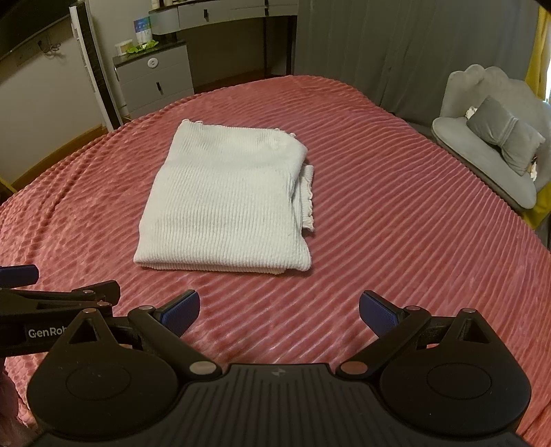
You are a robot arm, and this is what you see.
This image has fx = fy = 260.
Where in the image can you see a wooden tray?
not in the image
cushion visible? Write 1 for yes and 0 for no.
1
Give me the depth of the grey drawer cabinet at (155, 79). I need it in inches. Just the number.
40.3
